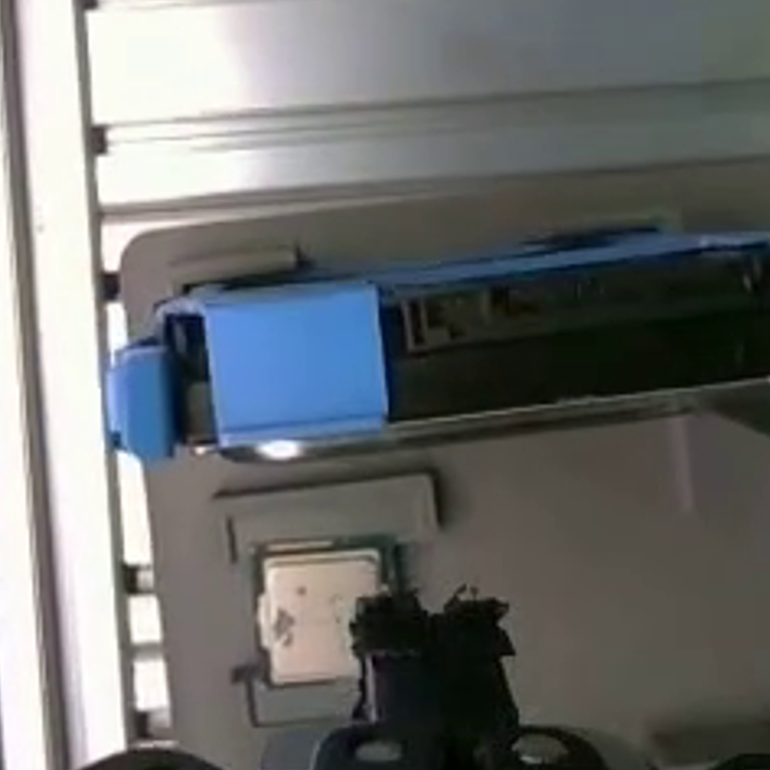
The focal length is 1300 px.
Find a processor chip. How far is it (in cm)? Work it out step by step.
Location: (311, 588)
Opposite edges: (323, 546), (323, 683)
Apparent size = 683 - 546 = 137 px
True size ≈ 3.5 cm
Distance from the camera = focal length * true size / apparent size = 1300 * 3.5 / 137 = 33.2 cm
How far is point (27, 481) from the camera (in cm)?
34.3
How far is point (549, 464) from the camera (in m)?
0.34
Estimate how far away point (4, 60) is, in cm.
34.6
